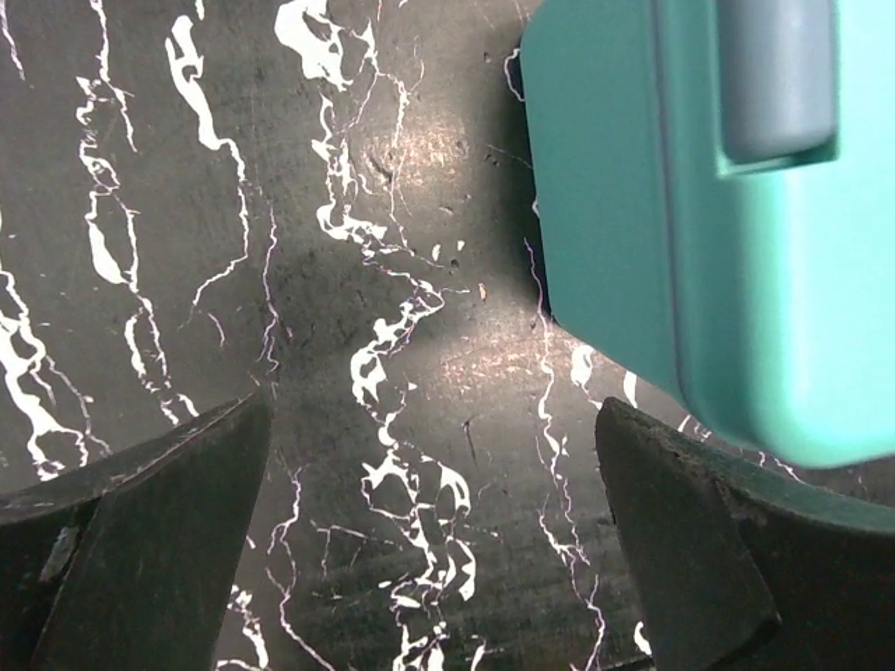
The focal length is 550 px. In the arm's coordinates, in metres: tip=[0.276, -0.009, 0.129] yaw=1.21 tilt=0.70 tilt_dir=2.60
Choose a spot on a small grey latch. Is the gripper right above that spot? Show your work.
Small grey latch: pixel (775, 42)
Going straight down, the gripper lands at: (399, 335)
Gap right in the picture ≈ 0.059 m
Gap up in the picture ≈ 0.082 m
Picture right, in the arm's axes = (cos(yaw), sin(yaw)) = (cos(1.21), sin(1.21)) = (0.353, 0.936)
Picture up, in the arm's axes = (-sin(yaw), cos(yaw)) = (-0.936, 0.353)
Move = gap right * picture right + gap up * picture up = 0.059 * (0.353, 0.936) + 0.082 * (-0.936, 0.353) = (-0.056, 0.084) m
New position = tip + move = (0.276, -0.009) + (-0.056, 0.084) = (0.220, 0.075) m
Length of the move = sqrt((-0.056)^2 + 0.084^2) = 0.101 m
Lined up (within 0.02 m)? 0.101 >= 0.02, so no
